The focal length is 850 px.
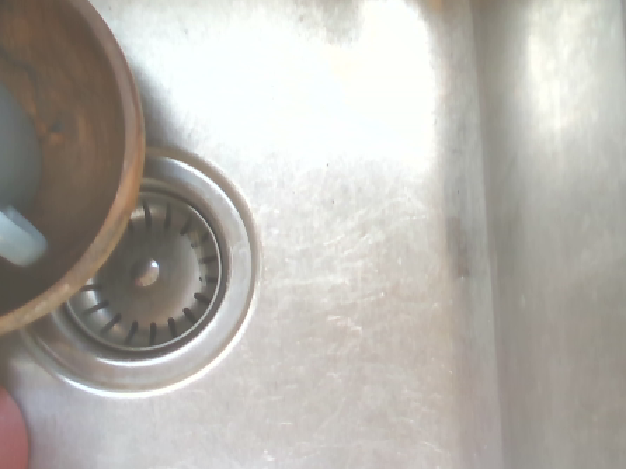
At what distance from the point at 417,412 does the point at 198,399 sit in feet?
0.329

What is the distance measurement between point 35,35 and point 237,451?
20.9 centimetres

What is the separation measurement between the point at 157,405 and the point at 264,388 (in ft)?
0.161

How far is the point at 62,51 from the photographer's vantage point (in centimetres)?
39.0

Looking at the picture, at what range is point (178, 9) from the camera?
405mm

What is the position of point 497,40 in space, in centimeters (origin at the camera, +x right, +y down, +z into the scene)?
(7.9, -8.3, 36.4)

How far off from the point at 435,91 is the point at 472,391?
139 mm

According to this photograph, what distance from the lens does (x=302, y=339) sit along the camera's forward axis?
1.290ft

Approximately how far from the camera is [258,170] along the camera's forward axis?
402 millimetres

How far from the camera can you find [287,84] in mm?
403

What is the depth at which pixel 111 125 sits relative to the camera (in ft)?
1.263

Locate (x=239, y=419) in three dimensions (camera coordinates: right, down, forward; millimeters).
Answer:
(-34, 85, 391)

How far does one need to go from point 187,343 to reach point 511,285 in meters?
0.150

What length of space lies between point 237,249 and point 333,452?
0.104 metres

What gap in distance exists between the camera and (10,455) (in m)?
0.373

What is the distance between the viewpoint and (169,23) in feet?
1.331

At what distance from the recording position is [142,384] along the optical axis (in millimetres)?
394

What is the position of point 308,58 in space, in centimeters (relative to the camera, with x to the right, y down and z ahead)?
(-0.2, -8.3, 40.3)
